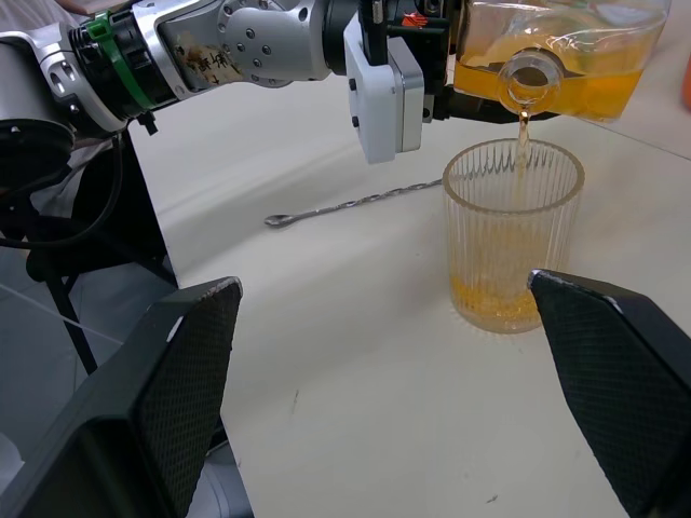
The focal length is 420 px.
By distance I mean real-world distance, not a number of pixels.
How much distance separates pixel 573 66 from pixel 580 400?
0.165 m

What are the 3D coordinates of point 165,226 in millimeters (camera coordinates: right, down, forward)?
(-172, -27, 401)

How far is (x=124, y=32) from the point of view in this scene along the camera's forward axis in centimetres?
24.4

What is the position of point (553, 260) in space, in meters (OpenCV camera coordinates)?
(0.104, 0.003, 0.213)

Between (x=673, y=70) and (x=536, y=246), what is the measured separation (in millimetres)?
381

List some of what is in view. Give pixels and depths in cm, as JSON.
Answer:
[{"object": "thin amber stream", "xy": [524, 141], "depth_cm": 23.2}, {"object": "square bottle", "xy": [561, 59], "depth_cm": 18.7}]

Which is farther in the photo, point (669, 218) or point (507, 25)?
point (669, 218)

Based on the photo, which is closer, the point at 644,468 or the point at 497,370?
the point at 644,468

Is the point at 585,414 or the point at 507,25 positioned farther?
the point at 507,25

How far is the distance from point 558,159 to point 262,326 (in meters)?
0.206

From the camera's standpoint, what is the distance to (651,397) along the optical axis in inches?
2.51

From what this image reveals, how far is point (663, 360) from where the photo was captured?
0.203 feet

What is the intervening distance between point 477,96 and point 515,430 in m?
0.168

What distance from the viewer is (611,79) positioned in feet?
0.624

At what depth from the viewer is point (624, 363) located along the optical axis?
0.069 m

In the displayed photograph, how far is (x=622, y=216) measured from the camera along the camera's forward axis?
299mm

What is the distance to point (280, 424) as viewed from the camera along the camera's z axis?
0.770 ft

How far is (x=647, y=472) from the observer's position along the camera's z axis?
0.215 ft
